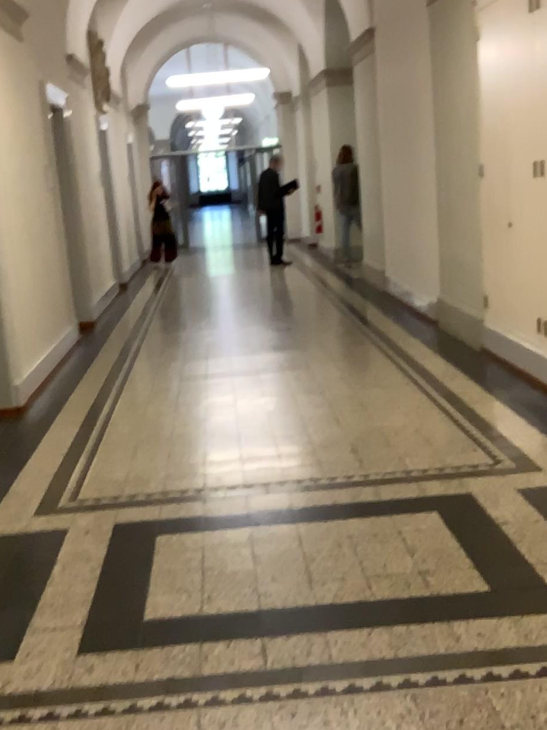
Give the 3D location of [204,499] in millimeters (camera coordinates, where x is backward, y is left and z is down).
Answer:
(-4489, 327, 631)

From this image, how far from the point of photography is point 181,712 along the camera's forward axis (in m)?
2.70

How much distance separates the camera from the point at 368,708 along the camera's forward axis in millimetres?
2666

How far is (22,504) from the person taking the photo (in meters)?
4.57

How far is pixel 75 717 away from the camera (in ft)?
8.91

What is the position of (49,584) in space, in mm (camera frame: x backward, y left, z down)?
(-3647, 860, 837)

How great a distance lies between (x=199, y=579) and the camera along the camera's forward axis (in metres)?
3.59

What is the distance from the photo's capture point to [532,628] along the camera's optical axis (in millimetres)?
3047

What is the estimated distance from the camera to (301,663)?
2.92m

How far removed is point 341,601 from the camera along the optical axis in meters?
3.33

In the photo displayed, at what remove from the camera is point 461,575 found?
3.48 m
